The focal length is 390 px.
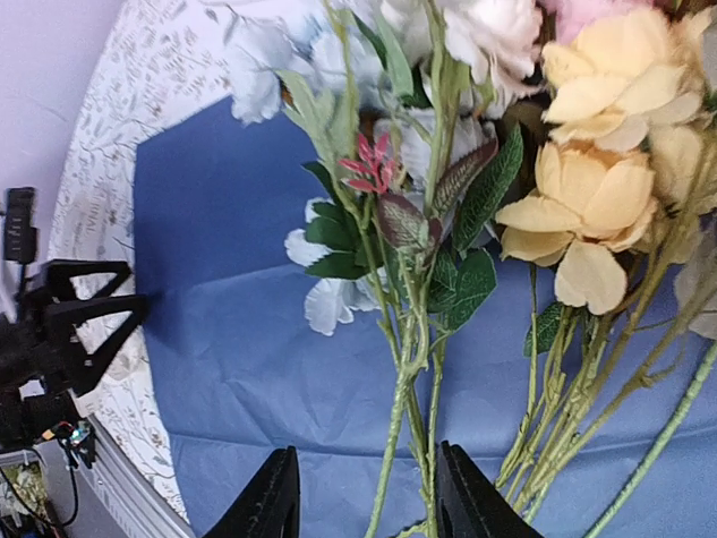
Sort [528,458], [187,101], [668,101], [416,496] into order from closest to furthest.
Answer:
[668,101] → [528,458] → [416,496] → [187,101]

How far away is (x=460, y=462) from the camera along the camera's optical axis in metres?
0.081

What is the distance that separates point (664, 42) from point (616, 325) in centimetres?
12.1

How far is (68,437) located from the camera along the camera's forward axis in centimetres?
39.6

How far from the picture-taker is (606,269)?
11.1 cm

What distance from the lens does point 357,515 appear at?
21.0 centimetres

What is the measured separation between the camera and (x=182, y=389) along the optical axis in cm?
27.4

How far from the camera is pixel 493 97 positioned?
0.441 ft

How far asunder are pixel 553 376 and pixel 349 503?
0.488 ft

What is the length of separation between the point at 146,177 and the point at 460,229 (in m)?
0.289

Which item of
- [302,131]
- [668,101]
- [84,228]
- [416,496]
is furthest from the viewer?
[84,228]

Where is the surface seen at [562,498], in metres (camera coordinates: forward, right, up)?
(0.157, 0.106, -0.120)

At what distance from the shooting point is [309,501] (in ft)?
0.745

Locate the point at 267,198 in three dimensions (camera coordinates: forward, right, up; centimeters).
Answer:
(24.6, -5.9, 4.6)

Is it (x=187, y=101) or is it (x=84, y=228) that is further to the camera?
(x=84, y=228)

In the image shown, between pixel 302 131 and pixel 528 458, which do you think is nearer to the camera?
pixel 528 458

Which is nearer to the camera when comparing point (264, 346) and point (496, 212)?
point (496, 212)

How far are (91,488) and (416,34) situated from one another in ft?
2.127

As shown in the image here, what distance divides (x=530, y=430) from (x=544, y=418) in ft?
0.043

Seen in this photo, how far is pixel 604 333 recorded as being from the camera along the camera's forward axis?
0.458 ft

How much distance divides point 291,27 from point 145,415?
1.166ft

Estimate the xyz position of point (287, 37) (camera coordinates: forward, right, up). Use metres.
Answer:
(0.165, -0.035, 0.114)

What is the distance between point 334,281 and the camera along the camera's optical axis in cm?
19.6
